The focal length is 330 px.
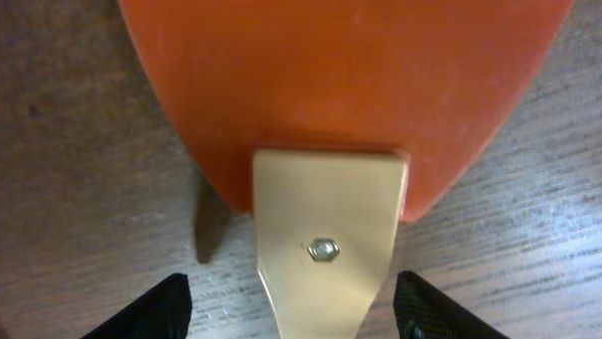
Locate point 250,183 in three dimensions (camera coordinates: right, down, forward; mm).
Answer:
(-12, 3, 75)

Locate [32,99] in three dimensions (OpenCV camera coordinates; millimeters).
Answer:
(-71, -19, 84)

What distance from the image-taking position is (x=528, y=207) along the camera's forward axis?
0.090 metres

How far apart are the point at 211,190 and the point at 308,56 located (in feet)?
0.157

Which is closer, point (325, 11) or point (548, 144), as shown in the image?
point (325, 11)

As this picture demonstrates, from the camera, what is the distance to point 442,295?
0.076 m

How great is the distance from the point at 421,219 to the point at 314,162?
0.043 metres

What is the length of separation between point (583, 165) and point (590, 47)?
3.0 cm

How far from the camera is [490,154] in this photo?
0.280 ft

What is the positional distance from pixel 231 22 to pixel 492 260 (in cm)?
9.6

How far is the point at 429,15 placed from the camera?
6.2 centimetres

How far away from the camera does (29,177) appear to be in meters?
0.093

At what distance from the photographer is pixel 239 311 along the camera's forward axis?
10.8cm

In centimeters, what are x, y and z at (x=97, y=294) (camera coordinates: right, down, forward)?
(-6.9, 4.2, 10.8)

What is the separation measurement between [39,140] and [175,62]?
0.054 m

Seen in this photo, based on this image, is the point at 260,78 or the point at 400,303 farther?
the point at 400,303

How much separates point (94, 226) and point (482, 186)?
0.114 m

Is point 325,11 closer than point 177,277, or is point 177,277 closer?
point 325,11

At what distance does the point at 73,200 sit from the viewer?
9.5 cm

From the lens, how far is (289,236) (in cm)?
7.6

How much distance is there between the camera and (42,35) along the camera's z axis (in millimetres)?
78
